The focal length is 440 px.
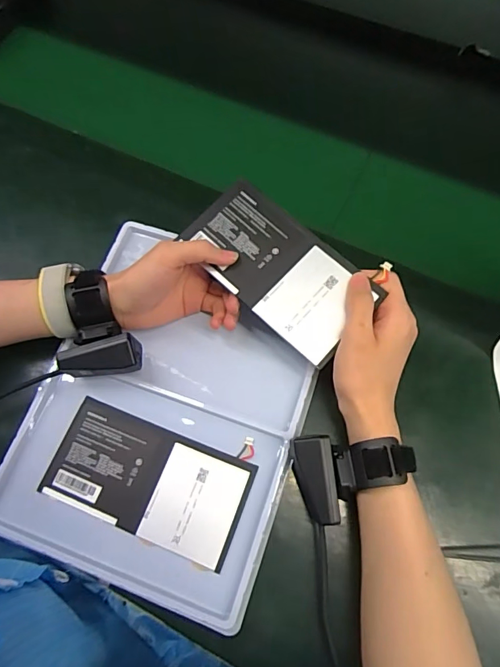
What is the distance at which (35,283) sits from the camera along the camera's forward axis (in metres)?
0.391

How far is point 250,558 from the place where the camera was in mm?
364

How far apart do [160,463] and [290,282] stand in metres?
0.198

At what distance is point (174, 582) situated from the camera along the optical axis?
35.8 cm

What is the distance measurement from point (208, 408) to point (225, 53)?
1.692 feet

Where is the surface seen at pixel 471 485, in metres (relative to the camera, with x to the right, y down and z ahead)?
(0.192, 0.132, 0.389)

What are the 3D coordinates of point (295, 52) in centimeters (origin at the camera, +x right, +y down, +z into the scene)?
(6.2, -38.7, 61.5)

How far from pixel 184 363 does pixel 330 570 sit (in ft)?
0.713

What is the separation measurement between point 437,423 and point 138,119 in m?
0.507

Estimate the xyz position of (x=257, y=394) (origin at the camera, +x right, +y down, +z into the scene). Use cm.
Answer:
(0.6, 5.6, 40.9)

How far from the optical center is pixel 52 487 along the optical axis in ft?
1.258

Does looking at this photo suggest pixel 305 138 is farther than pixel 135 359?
Yes

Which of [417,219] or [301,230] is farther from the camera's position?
[417,219]

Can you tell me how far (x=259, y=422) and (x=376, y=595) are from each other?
157 mm

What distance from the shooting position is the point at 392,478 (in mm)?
330

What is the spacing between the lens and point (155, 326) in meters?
0.436

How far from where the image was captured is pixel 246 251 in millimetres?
396

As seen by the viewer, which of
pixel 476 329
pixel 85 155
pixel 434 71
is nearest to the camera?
pixel 476 329

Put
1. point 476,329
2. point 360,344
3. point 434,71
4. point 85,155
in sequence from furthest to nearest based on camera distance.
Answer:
point 434,71, point 85,155, point 476,329, point 360,344

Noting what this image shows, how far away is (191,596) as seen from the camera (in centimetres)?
35.3

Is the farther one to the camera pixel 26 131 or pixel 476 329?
pixel 26 131

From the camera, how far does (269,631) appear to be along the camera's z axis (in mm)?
352

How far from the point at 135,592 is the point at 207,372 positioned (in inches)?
7.66
